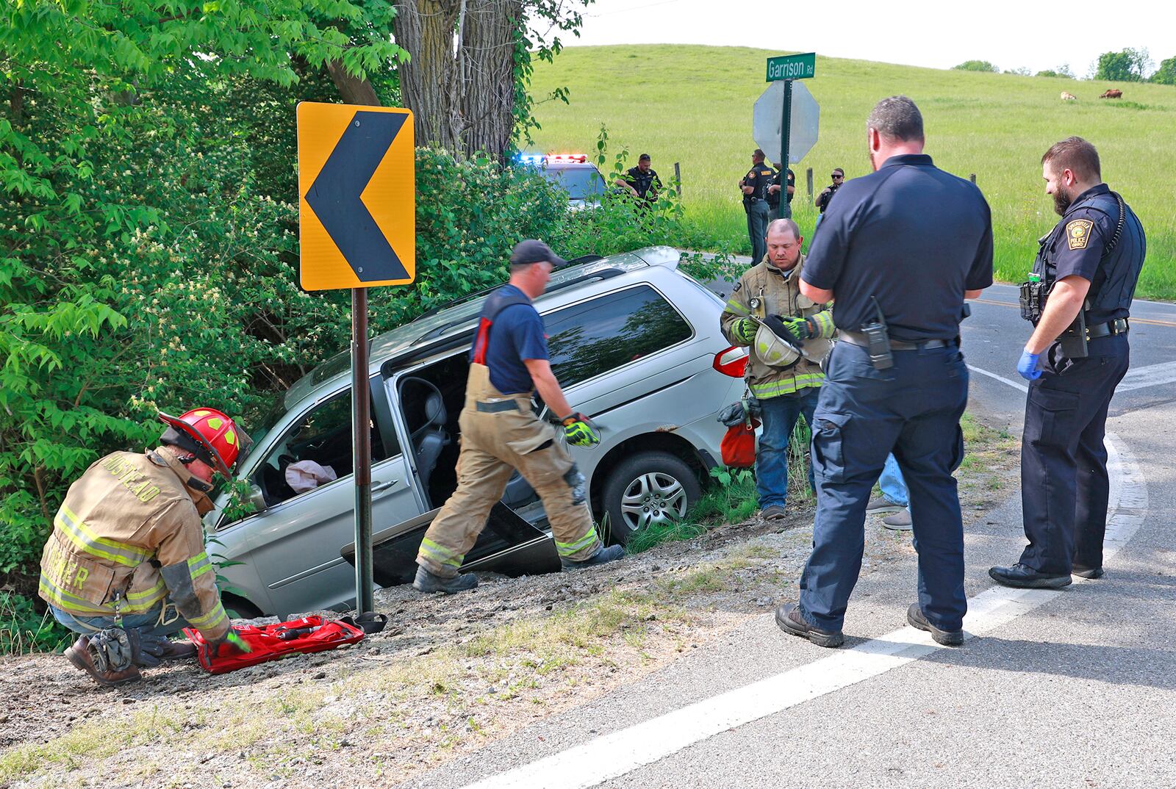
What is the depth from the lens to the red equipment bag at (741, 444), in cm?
620.7
